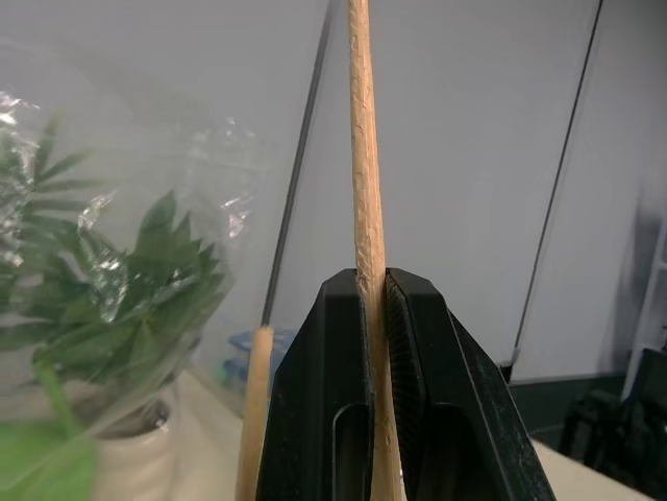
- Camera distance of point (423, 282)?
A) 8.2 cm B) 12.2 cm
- A
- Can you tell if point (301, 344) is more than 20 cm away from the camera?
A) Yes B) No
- B
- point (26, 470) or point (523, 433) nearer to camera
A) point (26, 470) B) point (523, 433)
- B
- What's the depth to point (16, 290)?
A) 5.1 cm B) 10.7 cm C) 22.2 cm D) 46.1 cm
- C
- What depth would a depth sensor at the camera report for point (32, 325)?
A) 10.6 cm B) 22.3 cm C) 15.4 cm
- B
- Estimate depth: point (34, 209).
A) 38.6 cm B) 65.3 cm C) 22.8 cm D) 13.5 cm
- C
